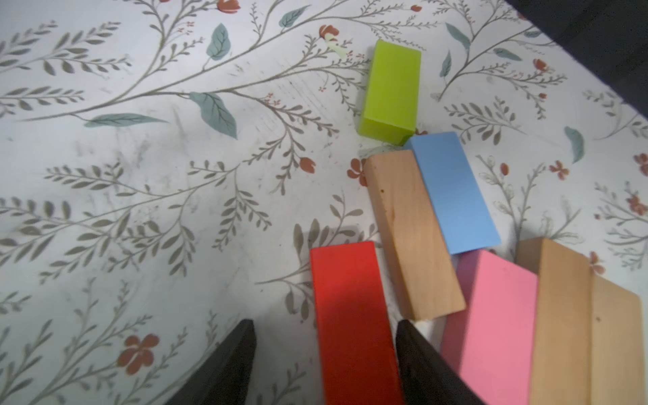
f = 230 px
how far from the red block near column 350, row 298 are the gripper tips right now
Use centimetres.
1.7 cm

